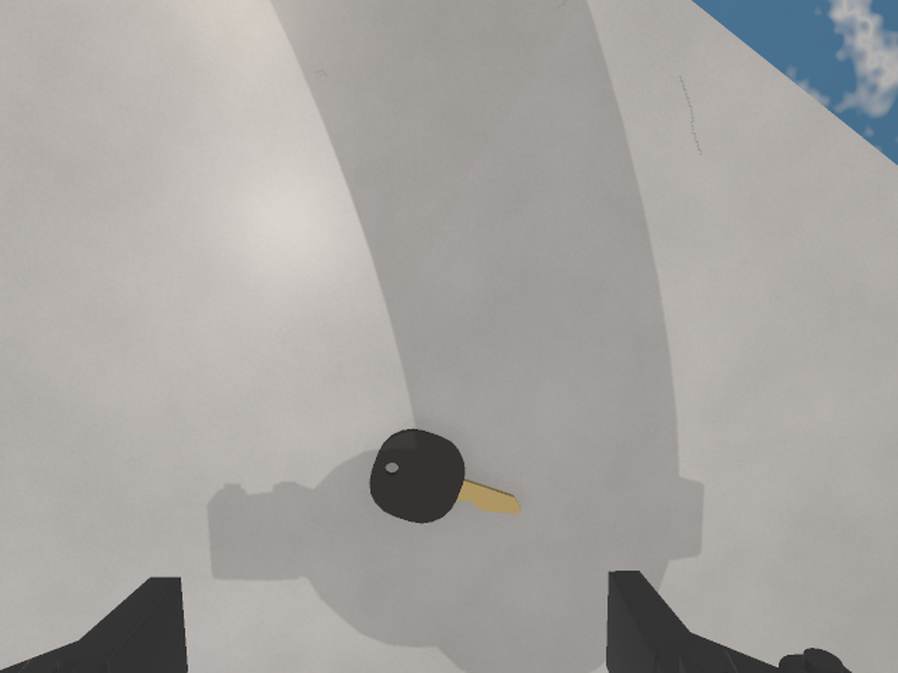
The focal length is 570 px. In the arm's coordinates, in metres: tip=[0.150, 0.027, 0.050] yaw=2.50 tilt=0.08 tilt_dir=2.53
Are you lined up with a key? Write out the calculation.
Key: pixel (428, 480)
Spot straight below the gripper: (397, 495)
Offset right in the image ≈ 0.009 m
Offset up in the image ≈ 0.004 m
Image right, in the arm's axes = (cos(yaw), sin(yaw)) = (cos(2.50), sin(2.50)) = (-0.801, 0.598)
Image up, in the arm's axes = (-sin(yaw), cos(yaw)) = (-0.598, -0.801)
Move = offset right * image right + offset up * image up = 0.009 * (-0.801, 0.598) + 0.004 * (-0.598, -0.801) = (-0.010, 0.002) m
Target = tip + move = (0.150, 0.027) + (-0.010, 0.002) = (0.140, 0.029) m
Length of the move = sqrt((-0.010)^2 + 0.002^2) = 0.010 m
Lined up (within 0.02 m)? 0.010 < 0.02, so yes
